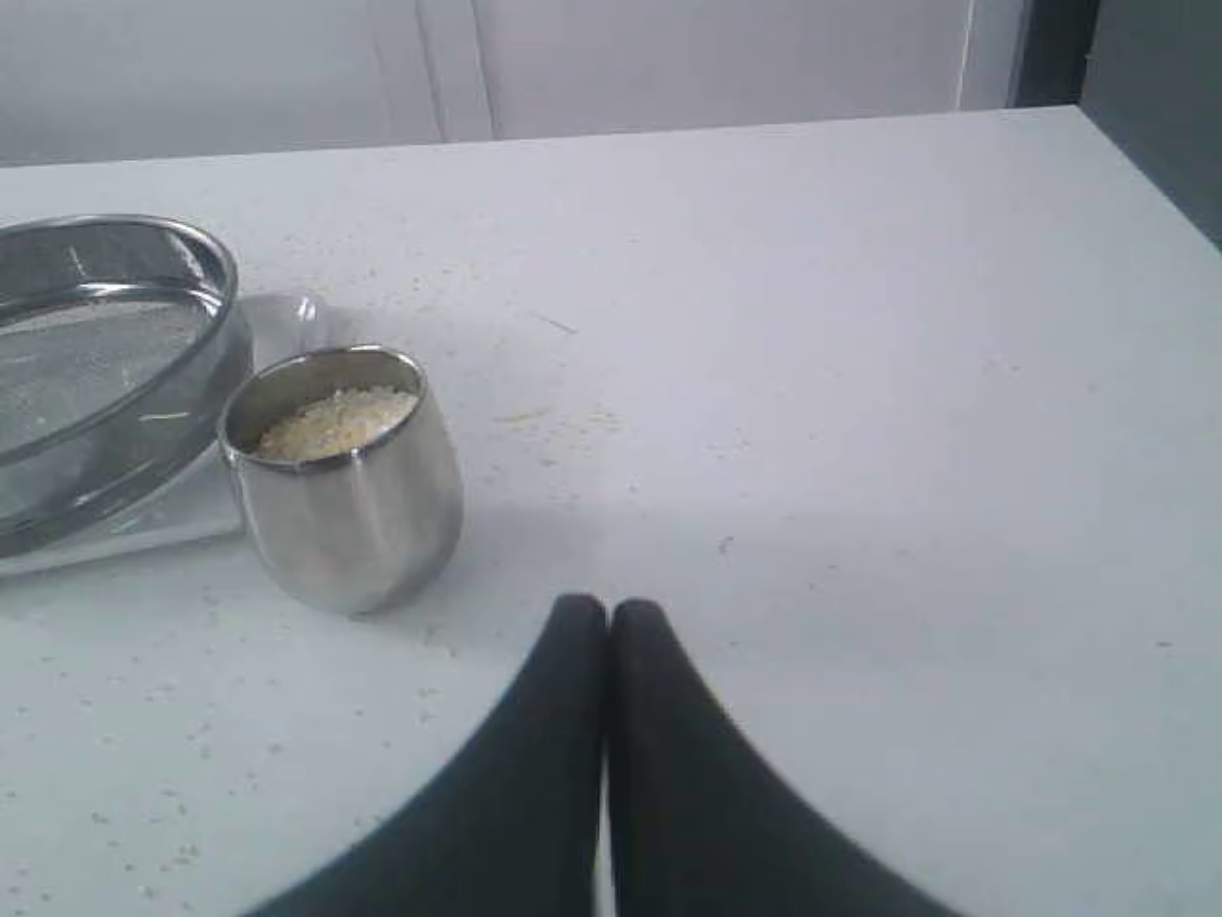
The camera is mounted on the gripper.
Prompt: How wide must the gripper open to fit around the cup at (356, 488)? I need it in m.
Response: 0.071 m

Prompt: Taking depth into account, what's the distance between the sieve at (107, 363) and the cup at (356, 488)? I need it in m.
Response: 0.263 m

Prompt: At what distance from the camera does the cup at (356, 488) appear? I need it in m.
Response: 0.297 m

